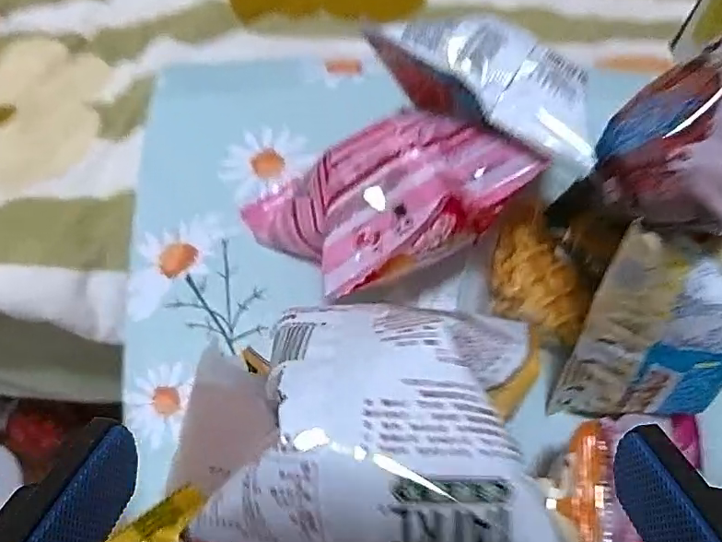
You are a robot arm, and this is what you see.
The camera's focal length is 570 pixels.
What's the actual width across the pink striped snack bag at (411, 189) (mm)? 65
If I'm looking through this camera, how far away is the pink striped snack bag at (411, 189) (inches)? 9.1
